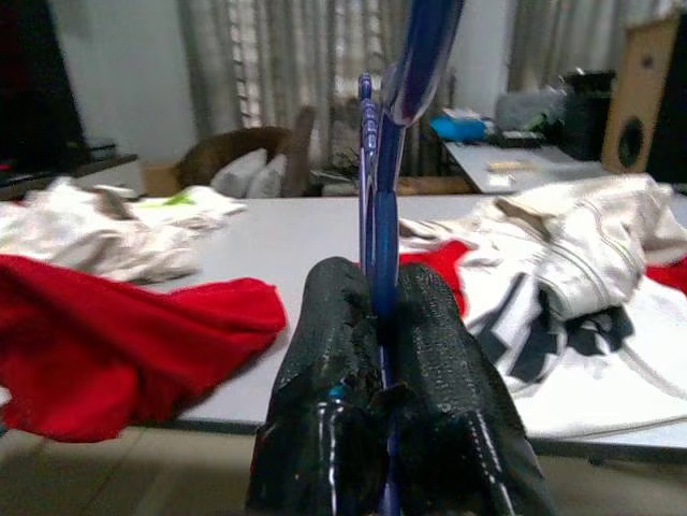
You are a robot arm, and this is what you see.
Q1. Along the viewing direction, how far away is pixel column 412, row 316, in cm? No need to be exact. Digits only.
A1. 7

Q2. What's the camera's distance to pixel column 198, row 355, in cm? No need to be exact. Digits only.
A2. 34

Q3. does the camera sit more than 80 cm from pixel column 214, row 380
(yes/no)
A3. no

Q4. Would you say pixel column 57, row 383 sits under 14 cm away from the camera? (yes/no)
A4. no

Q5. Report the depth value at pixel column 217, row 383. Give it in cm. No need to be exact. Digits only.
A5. 37

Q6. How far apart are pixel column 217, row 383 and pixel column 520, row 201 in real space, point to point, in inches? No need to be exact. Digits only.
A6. 16

